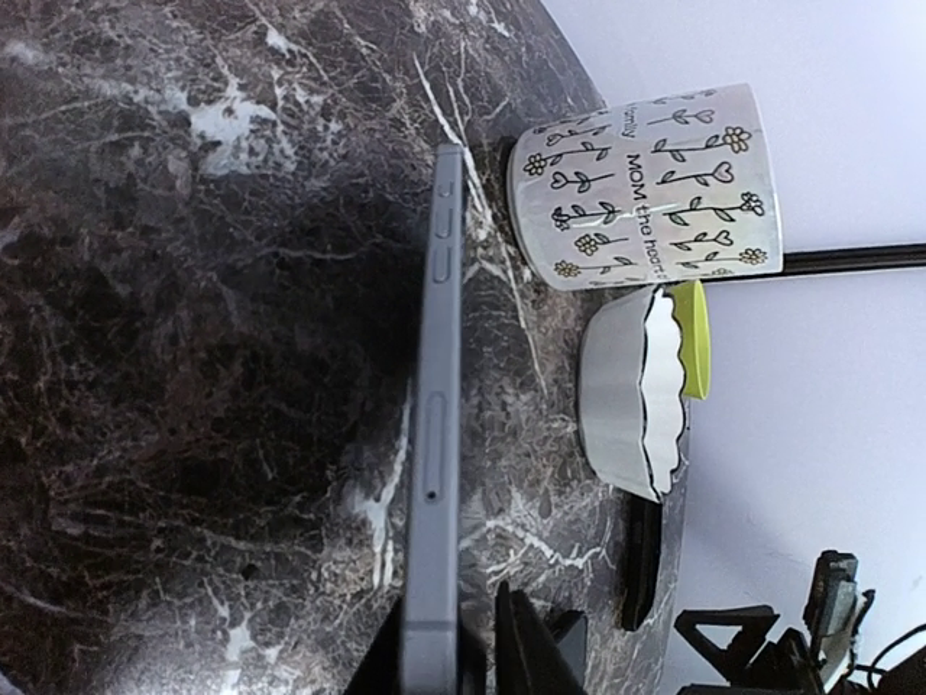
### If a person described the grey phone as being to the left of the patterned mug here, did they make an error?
no

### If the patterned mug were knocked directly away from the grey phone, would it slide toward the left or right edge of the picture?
right

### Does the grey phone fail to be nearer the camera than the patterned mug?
no

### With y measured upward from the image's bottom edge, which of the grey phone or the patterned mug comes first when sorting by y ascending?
the grey phone

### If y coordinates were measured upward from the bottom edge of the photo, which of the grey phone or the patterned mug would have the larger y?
the patterned mug

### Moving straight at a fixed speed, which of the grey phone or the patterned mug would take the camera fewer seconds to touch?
the grey phone

